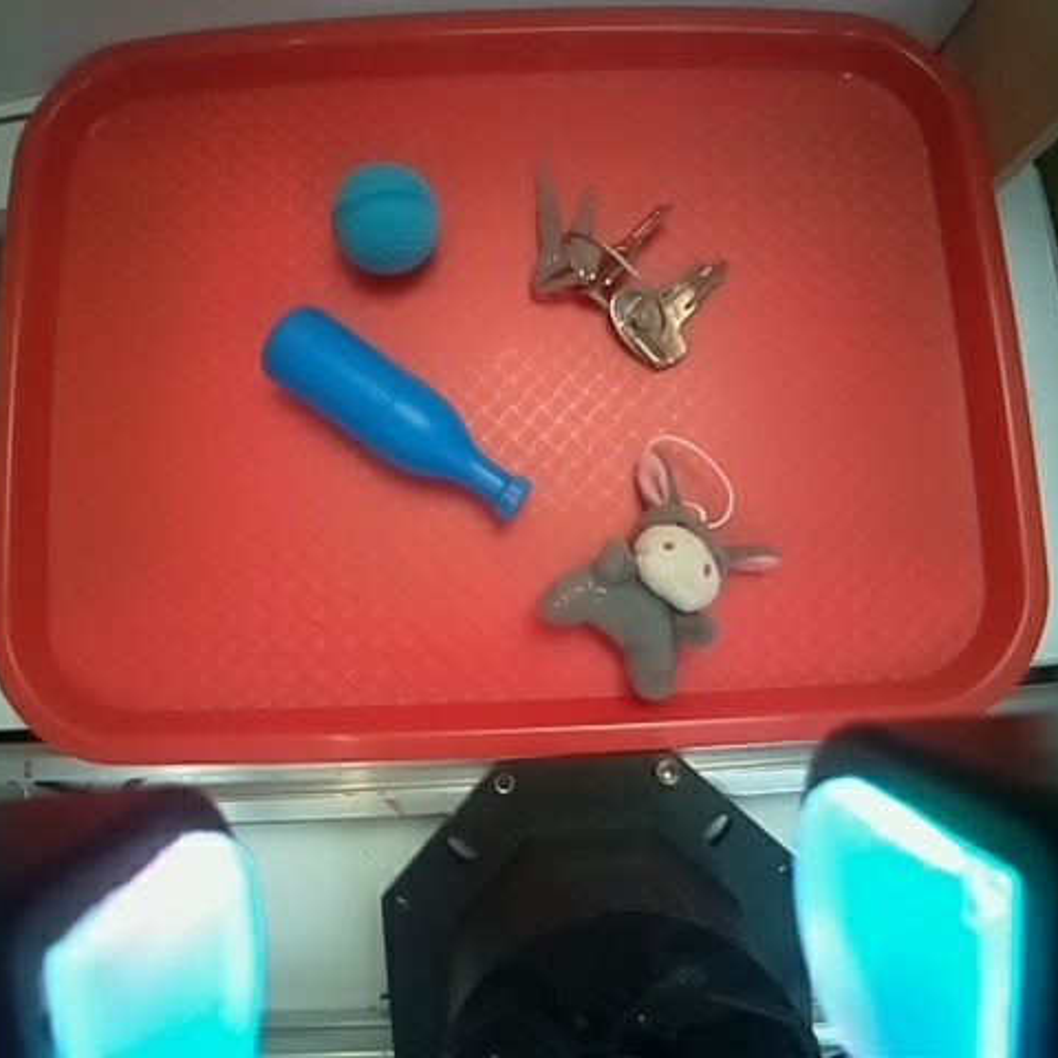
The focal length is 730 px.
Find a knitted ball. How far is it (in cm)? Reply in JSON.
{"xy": [384, 217], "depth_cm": 25.3}
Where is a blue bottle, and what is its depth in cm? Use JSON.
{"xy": [384, 413], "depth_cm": 25.4}
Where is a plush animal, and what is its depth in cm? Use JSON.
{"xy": [653, 583], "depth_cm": 23.8}
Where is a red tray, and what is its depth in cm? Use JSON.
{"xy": [54, 400], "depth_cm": 28.2}
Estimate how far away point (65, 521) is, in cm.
27.8
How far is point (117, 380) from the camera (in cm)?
28.3
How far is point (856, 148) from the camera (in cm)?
29.0
